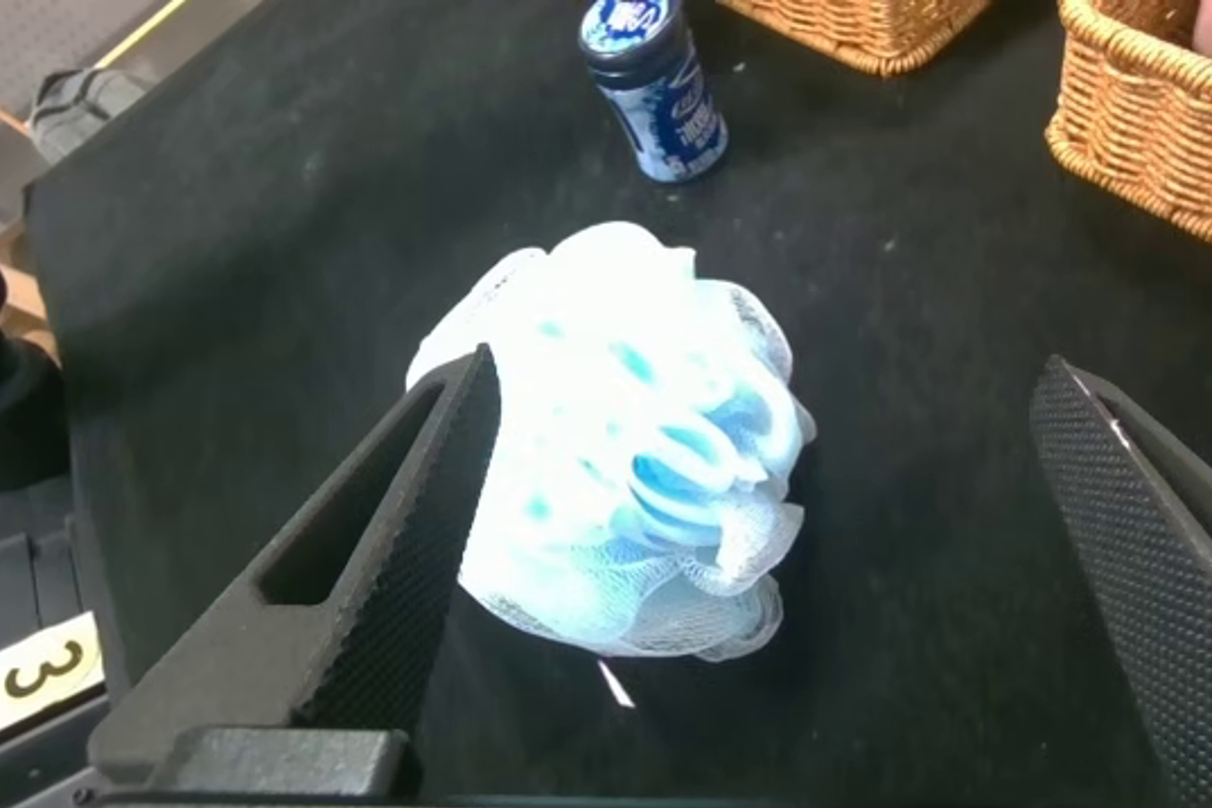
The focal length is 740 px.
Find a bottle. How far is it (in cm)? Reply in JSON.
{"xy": [637, 46], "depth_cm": 31.2}
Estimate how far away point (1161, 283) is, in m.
0.27
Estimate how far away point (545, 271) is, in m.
0.23
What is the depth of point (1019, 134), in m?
0.32
